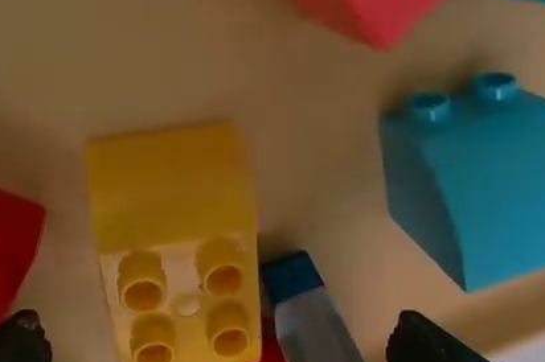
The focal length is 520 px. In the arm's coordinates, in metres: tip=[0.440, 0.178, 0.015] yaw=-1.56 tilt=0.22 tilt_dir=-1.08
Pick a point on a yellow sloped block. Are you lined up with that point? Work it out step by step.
Yellow sloped block: at (175, 246)
Going straight down, the gripper lands at: (205, 304)
Gap right in the picture: about -0.005 m
Gap up in the picture: about 0.014 m
Picture right, in the arm's axes = (cos(yaw), sin(yaw)) = (cos(-1.56), sin(-1.56)) = (0.011, -1.000)
Picture up, in the arm's axes = (-sin(yaw), cos(yaw)) = (1.000, 0.011)
Move = gap right * picture right + gap up * picture up = -0.005 * (0.011, -1.000) + 0.014 * (1.000, 0.011) = (0.014, 0.005) m
Goal = tip + move = (0.440, 0.178) + (0.014, 0.005) = (0.454, 0.183) m
Distance to move = sqrt(0.014^2 + 0.005^2) = 0.015 m
Lined up (within 0.02 m)? 0.015 < 0.02, so yes
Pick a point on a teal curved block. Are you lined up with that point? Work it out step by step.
Teal curved block: at (494, 181)
Going straight down, the gripper lands at: (205, 304)
Gap right in the picture: about 0.059 m
Gap up in the picture: about 0.023 m
Picture right, in the arm's axes = (cos(yaw), sin(yaw)) = (cos(-1.56), sin(-1.56)) = (0.011, -1.000)
Picture up, in the arm's axes = (-sin(yaw), cos(yaw)) = (1.000, 0.011)
Move = gap right * picture right + gap up * picture up = 0.059 * (0.011, -1.000) + 0.023 * (1.000, 0.011) = (0.024, -0.059) m
Goal = tip + move = (0.440, 0.178) + (0.024, -0.059) = (0.464, 0.119) m
Distance to move = sqrt(0.024^2 + (-0.059)^2) = 0.064 m
Lined up (within 0.02 m)? 0.064 >= 0.02, so no
